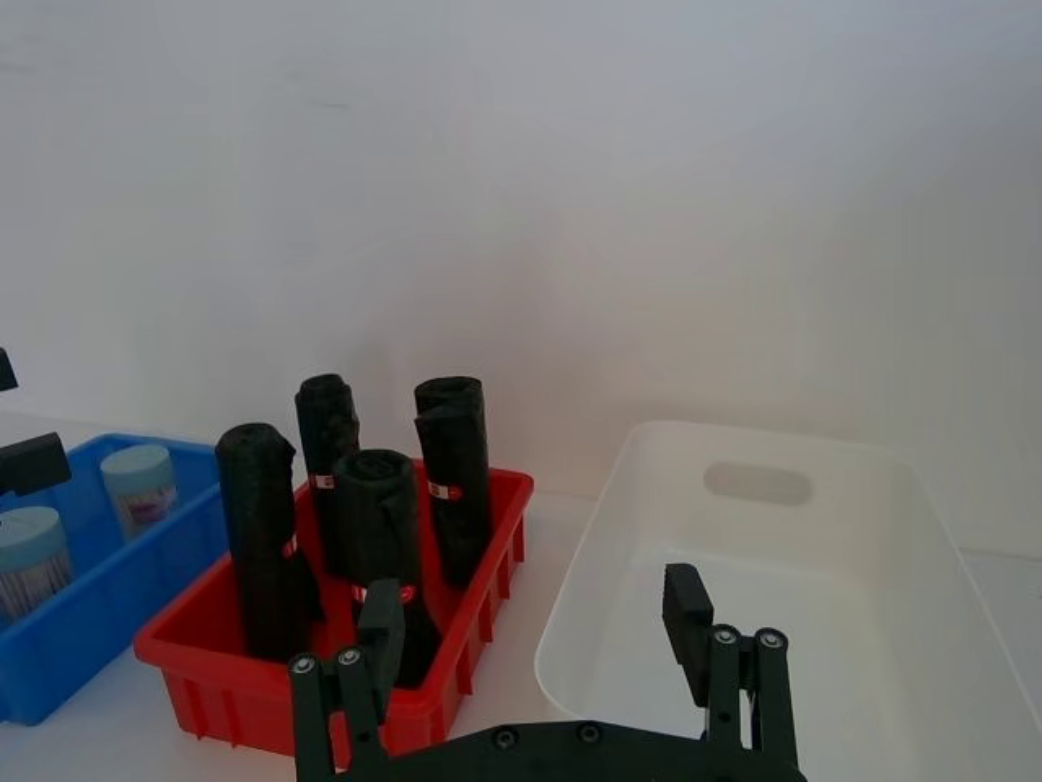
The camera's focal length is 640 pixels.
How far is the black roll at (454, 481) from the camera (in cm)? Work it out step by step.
True span ≈ 4.2 cm
Edges: (429, 484), (487, 479)
Span in the image = √((487 − 429)² + (484 − 479)²) = 58 px
Depth = focal length × true span ÷ span in the image = 640 × 4.2 ÷ 58 = 46.3 cm
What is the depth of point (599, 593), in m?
0.435
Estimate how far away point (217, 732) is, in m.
0.368
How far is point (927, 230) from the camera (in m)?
0.461
